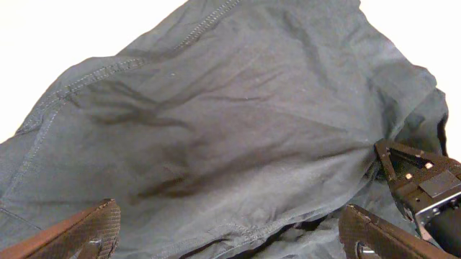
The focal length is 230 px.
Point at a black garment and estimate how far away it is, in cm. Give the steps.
Position in the image: (215, 126)
Endpoints: (19, 129), (442, 129)
Apparent size = 442 - 19 = 423 px
Physical size: about 52.3 cm
Distance = focal length * physical size / apparent size = 230 * 52.3 / 423 = 28.4 cm
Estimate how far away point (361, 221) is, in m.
0.08
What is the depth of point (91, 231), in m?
0.08
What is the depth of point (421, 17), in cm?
31.2
